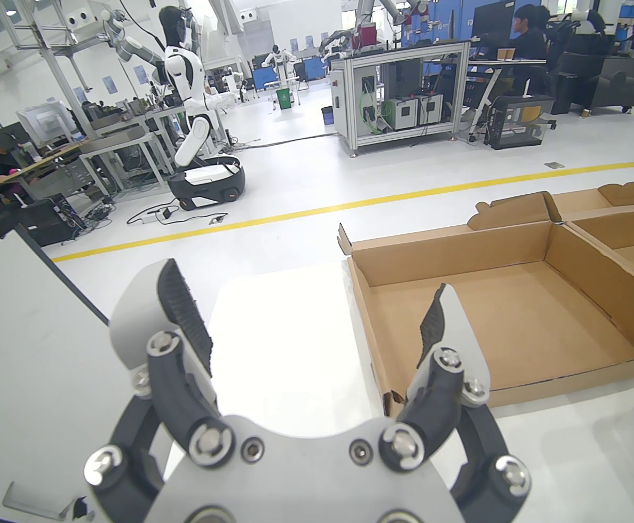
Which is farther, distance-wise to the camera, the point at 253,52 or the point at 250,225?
the point at 253,52

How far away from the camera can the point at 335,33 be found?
127.15 inches

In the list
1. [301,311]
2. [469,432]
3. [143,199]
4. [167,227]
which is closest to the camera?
[469,432]

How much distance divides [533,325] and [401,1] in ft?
12.969

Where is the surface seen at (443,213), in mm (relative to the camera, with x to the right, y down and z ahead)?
(876, -335, 1807)

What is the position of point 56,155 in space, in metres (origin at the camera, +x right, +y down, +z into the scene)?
(-2.890, -1.188, 2.572)

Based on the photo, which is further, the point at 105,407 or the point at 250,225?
the point at 250,225

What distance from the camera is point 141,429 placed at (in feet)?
0.211

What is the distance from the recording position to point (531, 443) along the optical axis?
0.224 meters

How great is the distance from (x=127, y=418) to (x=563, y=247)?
1.699 feet

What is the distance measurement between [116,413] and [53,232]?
302.5 centimetres

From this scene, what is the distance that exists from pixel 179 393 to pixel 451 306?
0.105 meters

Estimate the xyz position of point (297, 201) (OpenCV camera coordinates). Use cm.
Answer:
(-17.1, -52.0, 225.9)

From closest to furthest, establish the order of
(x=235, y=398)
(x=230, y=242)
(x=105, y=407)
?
1. (x=235, y=398)
2. (x=105, y=407)
3. (x=230, y=242)

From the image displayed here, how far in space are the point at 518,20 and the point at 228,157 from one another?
3.171 m

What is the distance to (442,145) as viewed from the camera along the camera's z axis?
9.136 ft

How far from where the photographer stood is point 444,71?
2782 millimetres

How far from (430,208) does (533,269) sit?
1616 millimetres

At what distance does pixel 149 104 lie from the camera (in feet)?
9.838

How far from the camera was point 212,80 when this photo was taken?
5.620m

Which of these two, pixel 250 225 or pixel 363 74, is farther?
pixel 363 74

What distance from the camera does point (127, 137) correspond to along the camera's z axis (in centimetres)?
282.3

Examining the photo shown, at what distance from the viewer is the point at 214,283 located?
1.573m
